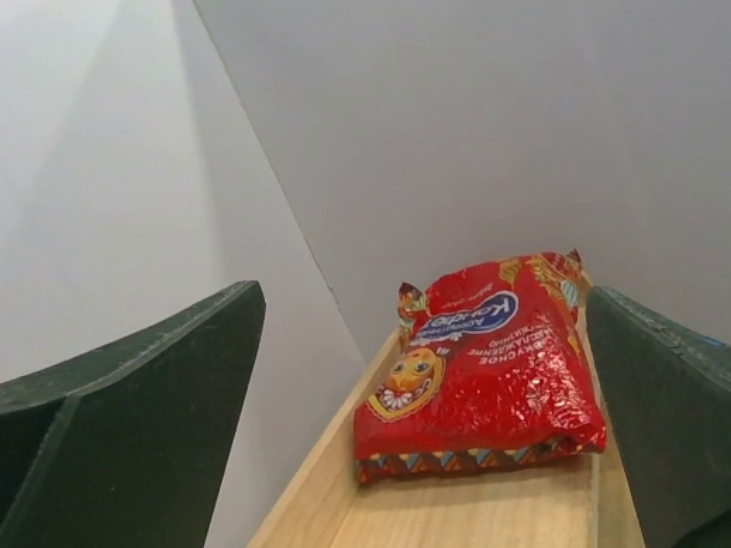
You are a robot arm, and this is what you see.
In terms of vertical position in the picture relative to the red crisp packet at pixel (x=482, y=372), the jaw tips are further up.
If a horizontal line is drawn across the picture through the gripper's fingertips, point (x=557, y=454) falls below it.
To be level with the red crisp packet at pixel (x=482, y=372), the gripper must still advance 0.10 m.
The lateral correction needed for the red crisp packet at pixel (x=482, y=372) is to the right.
